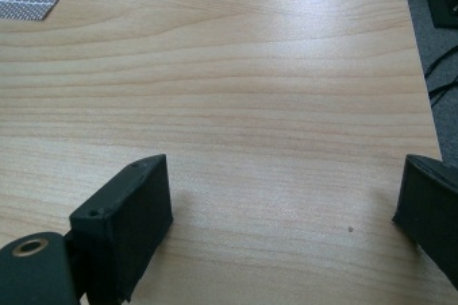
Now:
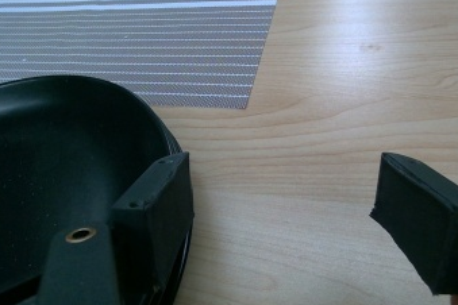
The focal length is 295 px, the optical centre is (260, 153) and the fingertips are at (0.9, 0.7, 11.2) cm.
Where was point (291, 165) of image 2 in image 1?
[78, 97]
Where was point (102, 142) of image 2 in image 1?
out of view
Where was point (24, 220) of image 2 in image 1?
out of view
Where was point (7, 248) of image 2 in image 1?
out of view
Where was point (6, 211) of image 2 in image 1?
out of view
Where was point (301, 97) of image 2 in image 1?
[127, 9]
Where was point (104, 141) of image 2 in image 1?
out of view
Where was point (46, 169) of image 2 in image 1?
out of view
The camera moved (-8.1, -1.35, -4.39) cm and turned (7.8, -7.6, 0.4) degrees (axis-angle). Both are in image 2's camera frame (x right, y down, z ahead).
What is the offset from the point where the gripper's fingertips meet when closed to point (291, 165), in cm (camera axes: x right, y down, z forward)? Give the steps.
Match in image 1: (78, 97)
Lens distortion: small
Without the rotation = (78, 97) rotated by (-7.8, 7.6, -0.4) degrees = (130, 141)
Shift in x = 130 − 291 = -161 px
Pixels from centre = 130 − 260 = -130 px
Depth = (focal length × move right − pixels from centre × move ahead) / shift = (295 × (-8.1) − (-130) × (-4.39)) / (-161) = (-2389.5 − 570.7) / (-161) = -2960.2 / (-161) = 18.4 cm
Right of the camera = (x − centre x) × depth / focal length = (291 − 260) × 18.4 / 295 = 1.9 cm
Down from the camera = (y − centre y) × depth / focal length = (165 − 153) × 18.4 / 295 = 0.7 cm
Offset = (right, down, depth) − fingertips = (1.9, 0.7, 18.4) − (0.9, 0.7, 11.2) = (1.0, 0.0, 7.2) cm
Is that point where the fingertips would close? no
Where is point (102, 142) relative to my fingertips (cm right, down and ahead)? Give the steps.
Match in image 1: out of view, so can't triangulate
Depth by eye ≈ 18.2 cm
Right of the camera = (x − centre x) × depth / focal length = (102 − 260) × 18.2 / 295 = -9.7 cm
Down from the camera = (y − centre y) × depth / focal length = (142 − 153) × 18.2 / 295 = -0.7 cm
Offset = (right, down, depth) − fingertips = (-9.7, -0.7, 18.2) − (0.9, 0.7, 11.2) = (-10.6, -1.4, 7.0) cm
Is that point where the fingertips would close? no
